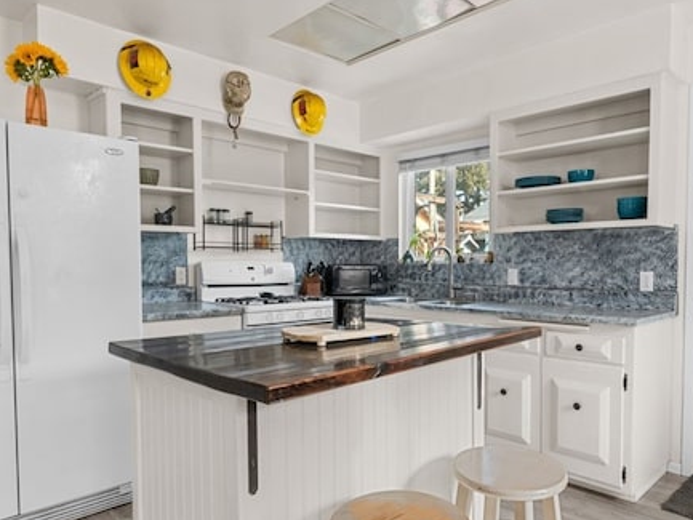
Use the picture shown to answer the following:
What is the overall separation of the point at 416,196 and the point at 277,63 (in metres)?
1.67

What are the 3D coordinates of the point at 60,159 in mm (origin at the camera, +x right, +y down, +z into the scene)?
(-1244, -436, 2372)

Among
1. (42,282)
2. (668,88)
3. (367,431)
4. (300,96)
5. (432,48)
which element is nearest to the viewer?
(367,431)

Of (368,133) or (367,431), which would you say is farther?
(368,133)

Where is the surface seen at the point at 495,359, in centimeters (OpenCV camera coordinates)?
(85, 57, 296)

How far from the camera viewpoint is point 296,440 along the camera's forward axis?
1375mm

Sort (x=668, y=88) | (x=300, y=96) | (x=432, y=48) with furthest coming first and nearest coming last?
(x=300, y=96) → (x=432, y=48) → (x=668, y=88)

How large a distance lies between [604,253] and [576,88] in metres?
0.99

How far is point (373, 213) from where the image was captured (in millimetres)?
4693

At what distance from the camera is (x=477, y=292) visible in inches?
152

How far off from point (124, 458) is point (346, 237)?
232 centimetres

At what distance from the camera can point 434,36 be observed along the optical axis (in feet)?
10.1

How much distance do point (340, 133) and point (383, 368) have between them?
10.7ft

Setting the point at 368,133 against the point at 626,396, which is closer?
the point at 626,396

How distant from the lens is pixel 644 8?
269 cm

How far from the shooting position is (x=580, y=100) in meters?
2.99

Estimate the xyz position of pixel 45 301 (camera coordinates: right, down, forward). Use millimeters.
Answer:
(-1293, 182, 2324)

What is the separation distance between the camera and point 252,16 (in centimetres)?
286

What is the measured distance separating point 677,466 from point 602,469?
0.65 metres

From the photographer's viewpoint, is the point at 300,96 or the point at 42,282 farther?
the point at 300,96

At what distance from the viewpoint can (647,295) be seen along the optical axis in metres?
2.97

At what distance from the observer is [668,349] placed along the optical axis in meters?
2.84

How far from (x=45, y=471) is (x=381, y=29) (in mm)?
2758
